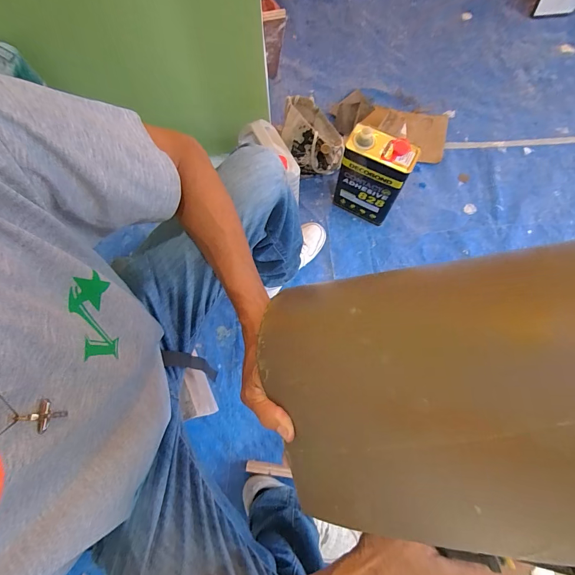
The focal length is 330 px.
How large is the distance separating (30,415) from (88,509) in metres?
0.098

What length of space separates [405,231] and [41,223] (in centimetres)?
92.4

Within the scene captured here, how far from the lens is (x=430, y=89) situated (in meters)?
1.182

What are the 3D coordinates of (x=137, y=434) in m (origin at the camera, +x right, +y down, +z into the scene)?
(-0.153, 0.150, 0.337)

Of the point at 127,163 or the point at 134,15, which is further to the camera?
the point at 134,15

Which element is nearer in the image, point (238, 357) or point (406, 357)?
point (406, 357)

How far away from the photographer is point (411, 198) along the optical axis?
1021 millimetres

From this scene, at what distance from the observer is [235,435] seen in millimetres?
817

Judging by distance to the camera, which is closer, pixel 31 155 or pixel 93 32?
pixel 31 155

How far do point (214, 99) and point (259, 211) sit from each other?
735mm

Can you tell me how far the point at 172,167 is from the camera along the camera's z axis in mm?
332

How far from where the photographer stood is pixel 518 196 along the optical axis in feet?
3.398

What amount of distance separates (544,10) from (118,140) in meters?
1.894

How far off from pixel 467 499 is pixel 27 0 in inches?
51.21

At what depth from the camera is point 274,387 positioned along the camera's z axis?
32.2 centimetres

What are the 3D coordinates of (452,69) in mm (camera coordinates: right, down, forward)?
(607, -806, 1219)

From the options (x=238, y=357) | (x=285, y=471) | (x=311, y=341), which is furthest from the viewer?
(x=238, y=357)

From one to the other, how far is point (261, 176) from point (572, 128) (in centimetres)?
131.2

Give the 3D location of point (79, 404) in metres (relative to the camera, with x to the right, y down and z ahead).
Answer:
(-0.155, 0.087, 0.245)

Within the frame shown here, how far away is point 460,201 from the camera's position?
1024 mm

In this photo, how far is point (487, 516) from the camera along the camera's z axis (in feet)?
0.650

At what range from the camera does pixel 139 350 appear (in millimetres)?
349

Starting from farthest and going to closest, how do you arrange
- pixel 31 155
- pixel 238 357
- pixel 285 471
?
pixel 238 357 → pixel 285 471 → pixel 31 155
